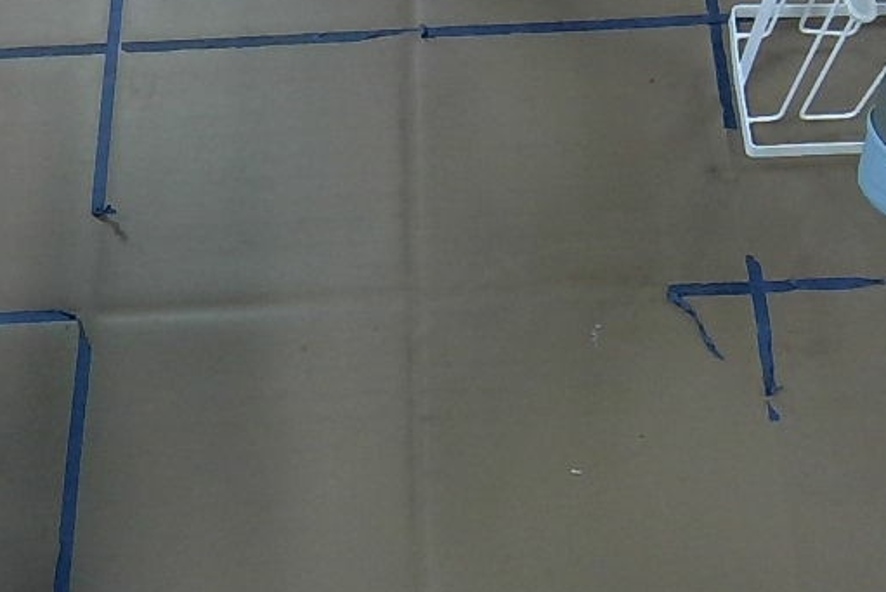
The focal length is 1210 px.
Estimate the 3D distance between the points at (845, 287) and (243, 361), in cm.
43.5
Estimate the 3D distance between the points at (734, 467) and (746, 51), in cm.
32.5
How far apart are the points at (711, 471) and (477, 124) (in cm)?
32.1
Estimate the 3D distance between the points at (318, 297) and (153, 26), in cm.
28.6
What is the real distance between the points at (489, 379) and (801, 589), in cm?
24.8
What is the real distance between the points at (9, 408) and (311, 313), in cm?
22.7
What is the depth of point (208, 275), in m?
0.90
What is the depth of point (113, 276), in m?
0.91
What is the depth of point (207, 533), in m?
0.82
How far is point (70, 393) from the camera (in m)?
0.87
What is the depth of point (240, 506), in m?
0.83
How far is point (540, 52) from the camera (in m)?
0.97
